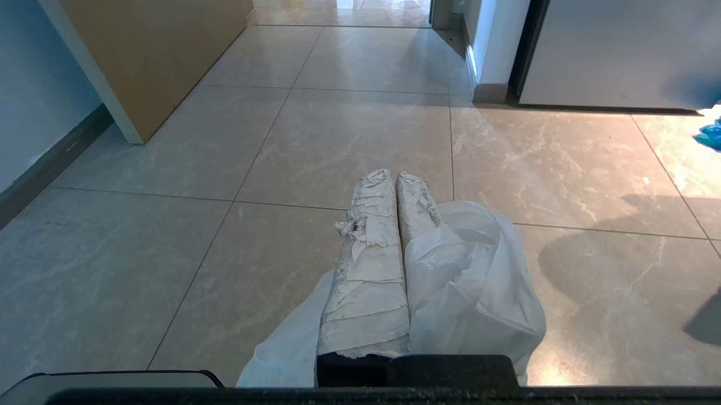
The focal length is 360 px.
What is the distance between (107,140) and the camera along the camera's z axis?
4.190 ft

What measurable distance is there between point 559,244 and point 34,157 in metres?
1.511

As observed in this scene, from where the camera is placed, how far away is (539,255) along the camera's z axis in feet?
2.899

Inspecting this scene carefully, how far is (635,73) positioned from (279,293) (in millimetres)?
1300

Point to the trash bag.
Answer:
[479,281]

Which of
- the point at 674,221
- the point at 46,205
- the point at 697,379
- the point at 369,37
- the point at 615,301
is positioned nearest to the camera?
the point at 697,379

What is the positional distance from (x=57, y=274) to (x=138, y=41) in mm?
757

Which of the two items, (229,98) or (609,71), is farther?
(229,98)

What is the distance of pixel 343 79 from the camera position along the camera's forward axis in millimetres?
1503

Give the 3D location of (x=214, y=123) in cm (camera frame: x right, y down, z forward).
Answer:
(-52.4, -29.2, 132.4)

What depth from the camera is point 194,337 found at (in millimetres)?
775

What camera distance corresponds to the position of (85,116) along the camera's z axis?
1256mm

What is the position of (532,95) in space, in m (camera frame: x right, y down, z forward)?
(0.608, -0.379, 1.268)

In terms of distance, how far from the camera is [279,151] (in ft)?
3.937

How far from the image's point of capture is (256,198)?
105.1 cm

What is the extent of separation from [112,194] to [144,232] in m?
0.215

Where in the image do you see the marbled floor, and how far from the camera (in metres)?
(350,129), 1.264 metres

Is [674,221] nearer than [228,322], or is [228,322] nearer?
[228,322]

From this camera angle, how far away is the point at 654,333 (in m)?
0.750
